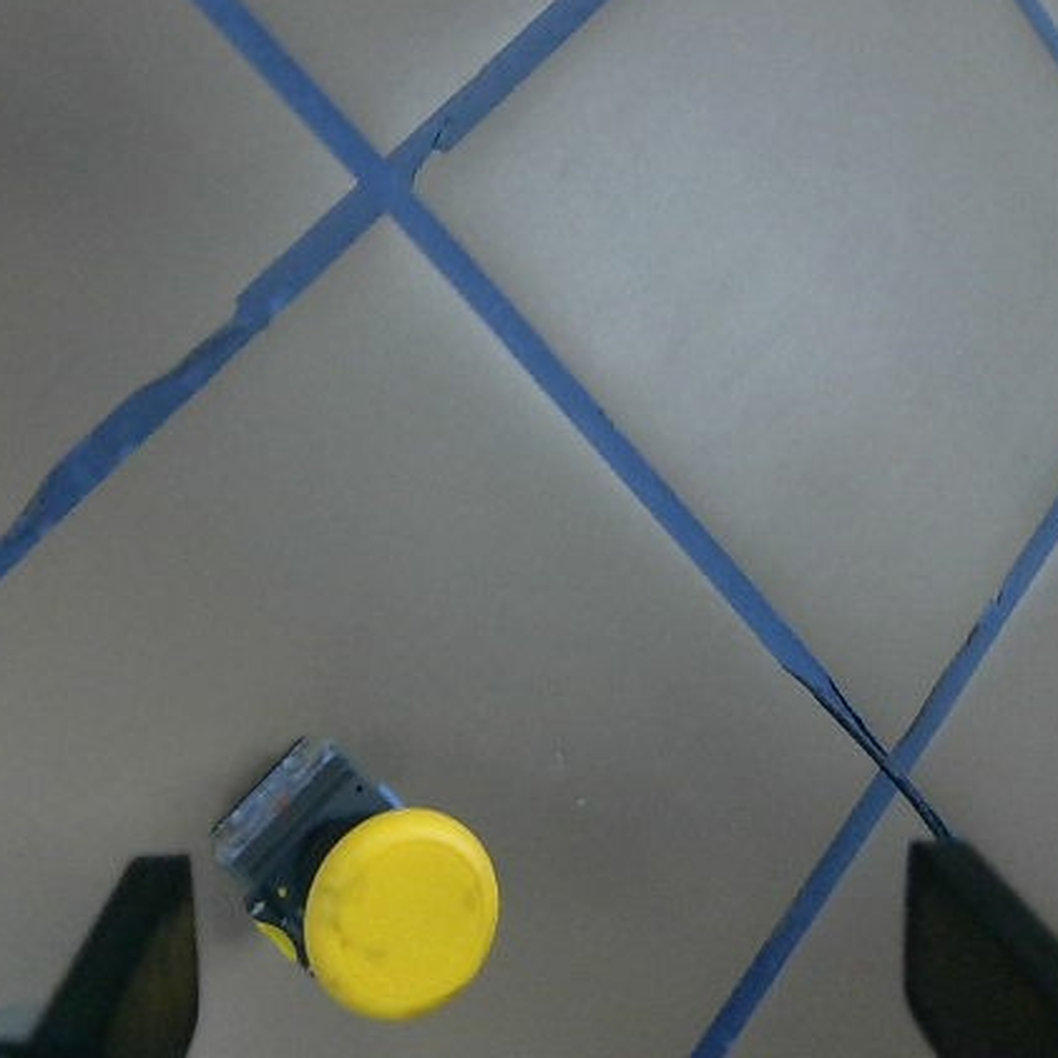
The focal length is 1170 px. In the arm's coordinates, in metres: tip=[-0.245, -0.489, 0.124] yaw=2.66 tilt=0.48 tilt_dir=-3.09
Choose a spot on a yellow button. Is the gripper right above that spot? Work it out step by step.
Yellow button: at (403, 908)
Going straight down, the gripper lands at: (287, 764)
Error right in the picture ≈ 0.004 m
Error up in the picture ≈ -0.019 m
Picture right, in the arm's axes = (cos(yaw), sin(yaw)) = (cos(2.66), sin(2.66)) = (-0.886, 0.463)
Picture up, in the arm's axes = (-sin(yaw), cos(yaw)) = (-0.463, -0.886)
Move = error right · picture right + error up · picture up = 0.004 · (-0.886, 0.463) + (-0.019) · (-0.463, -0.886) = (0.005, 0.019) m
Target = tip + move = (-0.245, -0.489) + (0.005, 0.019) = (-0.240, -0.470) m
Distance to move = √(0.005² + 0.019²) = 0.01965 m
Lined up (within 0.02 m)? 0.01965 < 0.02, so yes
